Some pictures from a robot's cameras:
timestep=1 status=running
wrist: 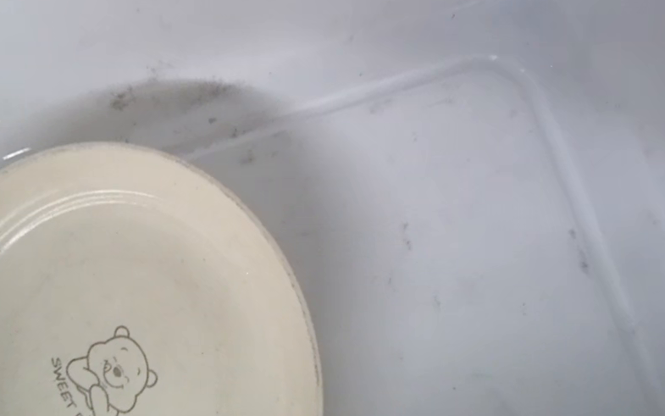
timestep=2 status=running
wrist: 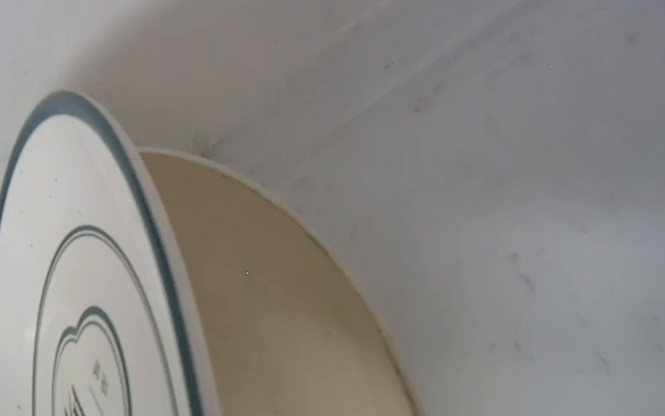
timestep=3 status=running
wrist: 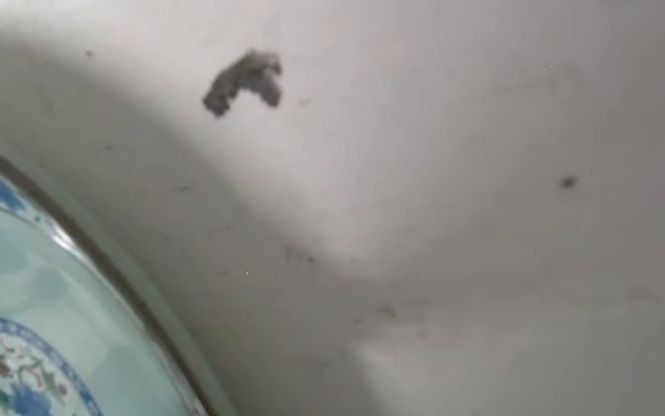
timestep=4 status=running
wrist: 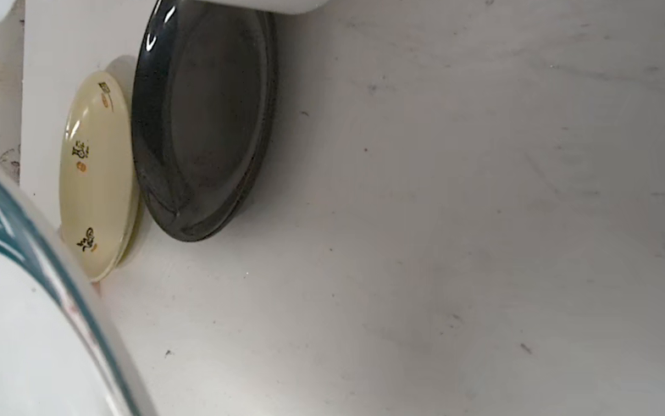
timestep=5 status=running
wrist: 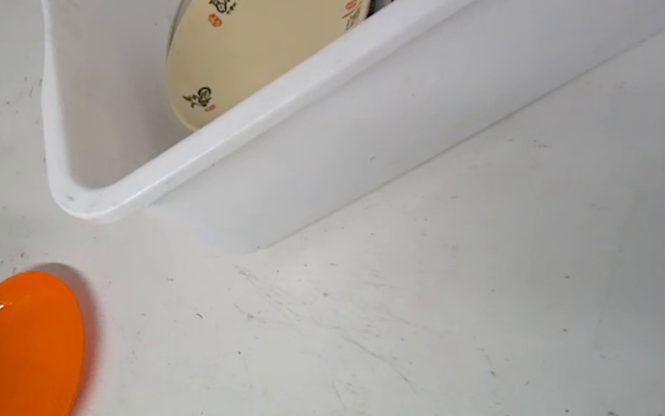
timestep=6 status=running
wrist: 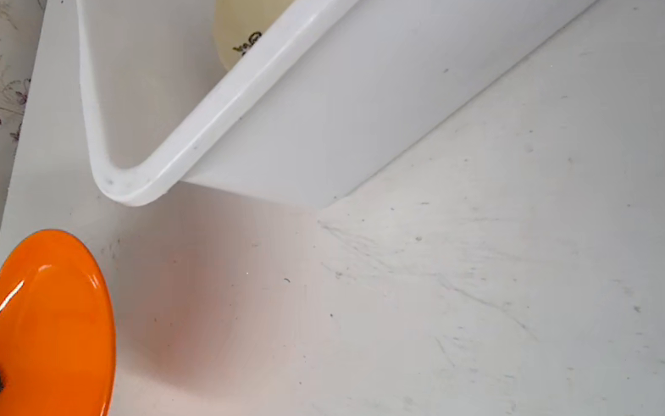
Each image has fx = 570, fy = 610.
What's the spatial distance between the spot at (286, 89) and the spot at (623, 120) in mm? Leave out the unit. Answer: 151
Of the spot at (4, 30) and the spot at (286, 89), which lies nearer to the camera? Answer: spot at (286, 89)
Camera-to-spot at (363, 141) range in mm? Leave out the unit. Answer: 301
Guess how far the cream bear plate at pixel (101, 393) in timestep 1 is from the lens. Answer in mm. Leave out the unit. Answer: 256
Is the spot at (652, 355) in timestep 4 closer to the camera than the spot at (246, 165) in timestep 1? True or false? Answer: true
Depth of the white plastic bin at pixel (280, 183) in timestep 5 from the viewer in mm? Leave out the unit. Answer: 308
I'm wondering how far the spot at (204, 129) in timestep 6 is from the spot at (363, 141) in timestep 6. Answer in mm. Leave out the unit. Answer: 103
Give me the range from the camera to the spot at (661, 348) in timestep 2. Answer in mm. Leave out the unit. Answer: 187
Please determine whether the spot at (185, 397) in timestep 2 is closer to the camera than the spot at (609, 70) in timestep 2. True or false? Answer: true
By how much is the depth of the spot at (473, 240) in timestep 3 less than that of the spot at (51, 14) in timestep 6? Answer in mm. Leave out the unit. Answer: 654
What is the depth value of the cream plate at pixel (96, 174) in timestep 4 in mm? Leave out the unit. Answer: 448
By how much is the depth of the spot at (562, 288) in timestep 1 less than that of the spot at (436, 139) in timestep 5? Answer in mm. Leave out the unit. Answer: 52
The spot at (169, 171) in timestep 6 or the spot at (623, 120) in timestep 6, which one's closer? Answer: spot at (169, 171) in timestep 6
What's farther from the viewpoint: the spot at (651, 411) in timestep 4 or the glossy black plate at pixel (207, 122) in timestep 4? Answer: glossy black plate at pixel (207, 122) in timestep 4
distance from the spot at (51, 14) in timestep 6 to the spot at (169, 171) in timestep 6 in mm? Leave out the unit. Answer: 630
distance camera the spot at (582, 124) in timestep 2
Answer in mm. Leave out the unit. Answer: 203
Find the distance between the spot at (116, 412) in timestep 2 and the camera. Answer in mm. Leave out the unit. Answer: 128
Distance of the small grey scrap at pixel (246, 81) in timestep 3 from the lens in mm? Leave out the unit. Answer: 77
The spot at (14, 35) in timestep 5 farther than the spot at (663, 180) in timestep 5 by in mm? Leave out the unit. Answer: 299
